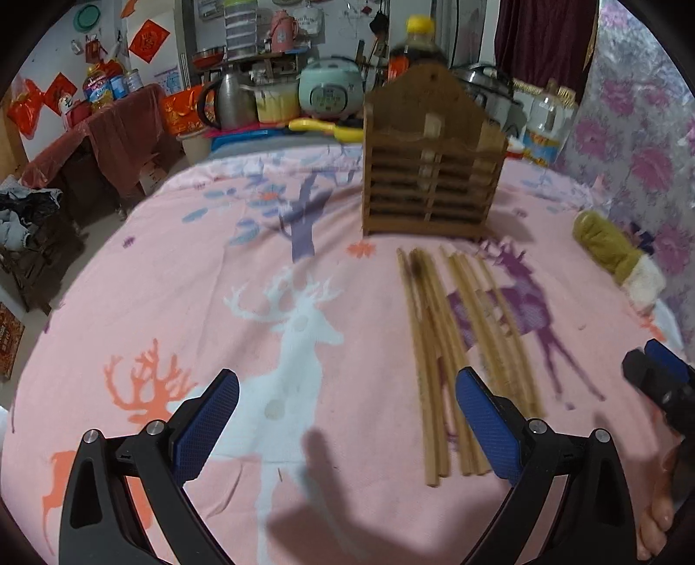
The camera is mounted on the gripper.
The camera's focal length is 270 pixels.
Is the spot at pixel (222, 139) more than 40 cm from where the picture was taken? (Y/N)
Y
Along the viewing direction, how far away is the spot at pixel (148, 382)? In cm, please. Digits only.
15.6
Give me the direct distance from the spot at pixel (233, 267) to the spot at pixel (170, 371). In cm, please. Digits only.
11.7
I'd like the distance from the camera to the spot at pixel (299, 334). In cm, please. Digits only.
19.6
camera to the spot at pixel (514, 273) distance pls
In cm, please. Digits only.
25.0
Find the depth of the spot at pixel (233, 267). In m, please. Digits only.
0.243
